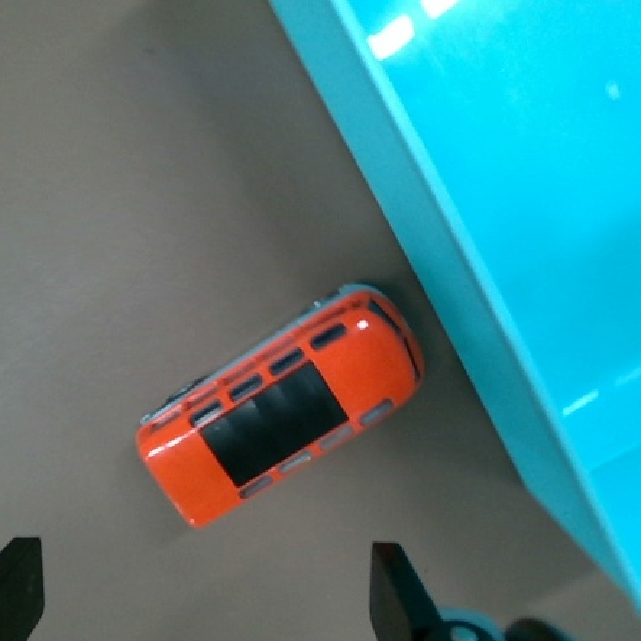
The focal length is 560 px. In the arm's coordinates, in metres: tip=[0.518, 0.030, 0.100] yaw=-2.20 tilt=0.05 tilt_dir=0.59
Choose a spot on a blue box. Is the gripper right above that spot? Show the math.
Blue box: pixel (525, 138)
Where the gripper would land: (224, 493)
Offset right in the image ≈ 0.130 m
Offset up in the image ≈ 0.142 m
Image right, in the arm's axes = (cos(yaw), sin(yaw)) = (cos(-2.20), sin(-2.20)) = (-0.589, -0.808)
Image up, in the arm's axes = (-sin(yaw), cos(yaw)) = (0.808, -0.589)
Move = offset right × image right + offset up × image up = 0.130 × (-0.589, -0.808) + 0.142 × (0.808, -0.589) = (0.038, -0.189) m
Goal = tip + move = (0.518, 0.030) + (0.038, -0.189) = (0.556, -0.159) m
Distance to move = √(0.038² + (-0.189)²) = 0.193 m
Lined up (within 0.02 m)? 0.193 ≥ 0.02, so no
